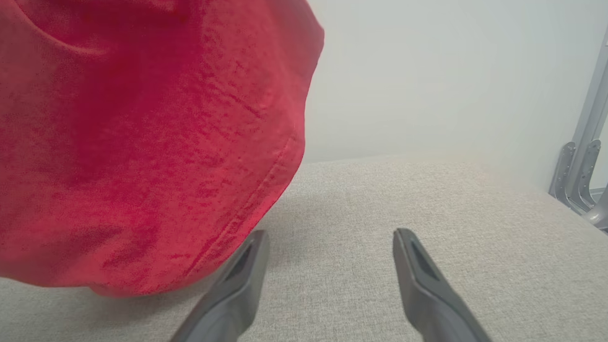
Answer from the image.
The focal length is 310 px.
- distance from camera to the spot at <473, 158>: 0.447 meters
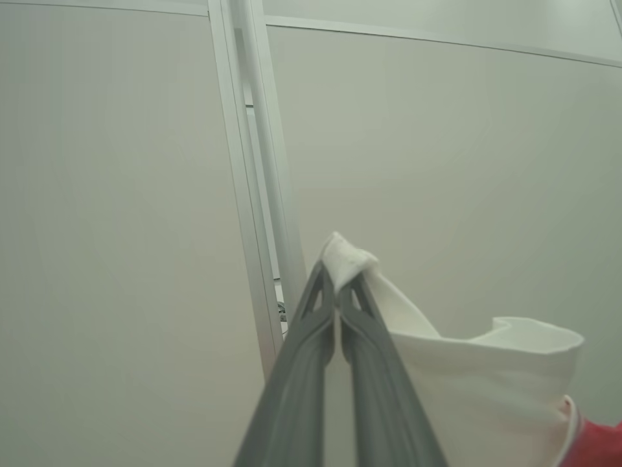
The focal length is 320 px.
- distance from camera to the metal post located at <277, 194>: 0.443 meters
